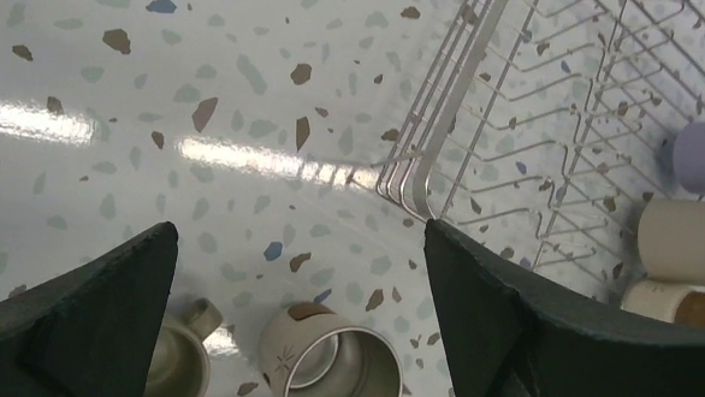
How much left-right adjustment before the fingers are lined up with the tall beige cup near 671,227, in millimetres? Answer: Close to 337 mm to the right.
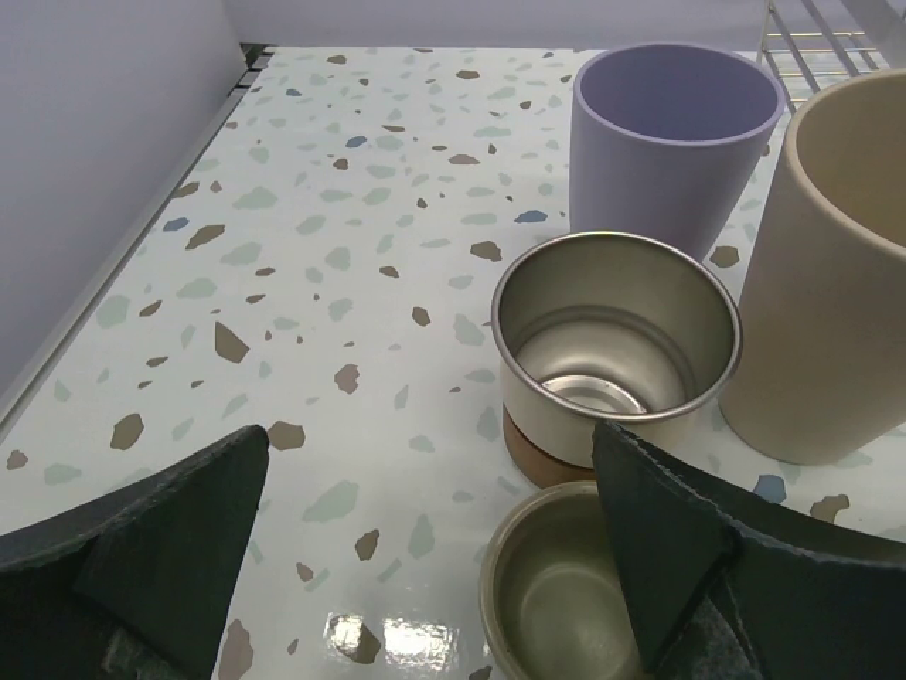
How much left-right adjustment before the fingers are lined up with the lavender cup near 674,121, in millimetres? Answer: Close to 107 mm to the right.
